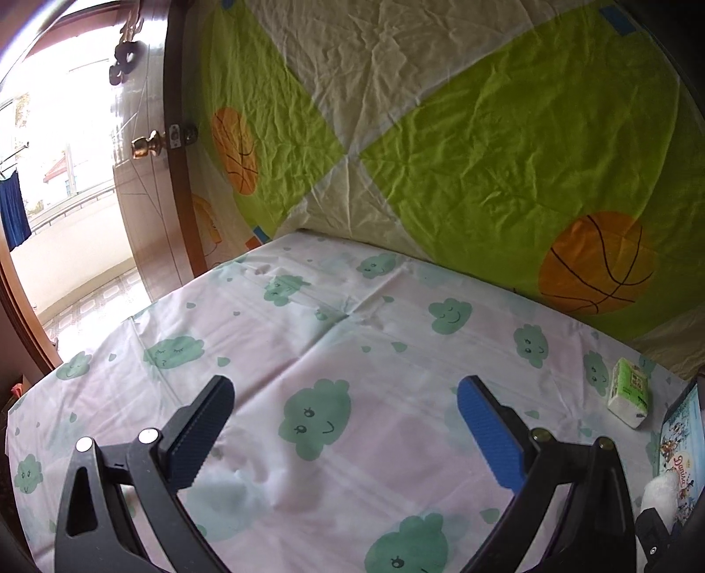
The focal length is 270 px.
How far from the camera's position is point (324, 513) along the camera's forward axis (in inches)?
4.63

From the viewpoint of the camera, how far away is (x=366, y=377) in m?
0.202

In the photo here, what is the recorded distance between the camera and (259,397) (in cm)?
18.4

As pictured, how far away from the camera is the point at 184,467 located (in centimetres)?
6.1

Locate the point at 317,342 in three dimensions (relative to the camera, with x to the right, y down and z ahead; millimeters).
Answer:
(-24, 36, 233)

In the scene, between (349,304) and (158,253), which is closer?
(349,304)

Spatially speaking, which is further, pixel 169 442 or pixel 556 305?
pixel 556 305

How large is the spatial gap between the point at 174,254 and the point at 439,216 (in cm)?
65.0

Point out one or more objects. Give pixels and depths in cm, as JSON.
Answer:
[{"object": "sheet", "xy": [309, 335], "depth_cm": 24.0}]

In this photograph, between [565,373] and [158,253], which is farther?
[158,253]

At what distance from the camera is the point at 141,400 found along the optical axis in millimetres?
167

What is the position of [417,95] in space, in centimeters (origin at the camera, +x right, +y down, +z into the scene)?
(7.5, -20.9, 20.8)

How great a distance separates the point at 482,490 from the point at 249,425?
0.529 ft

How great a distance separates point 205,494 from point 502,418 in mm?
166

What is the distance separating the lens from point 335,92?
0.826 ft

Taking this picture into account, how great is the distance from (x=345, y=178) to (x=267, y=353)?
235 millimetres

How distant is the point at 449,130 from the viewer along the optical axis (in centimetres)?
21.3

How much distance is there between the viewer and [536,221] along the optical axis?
0.211 meters
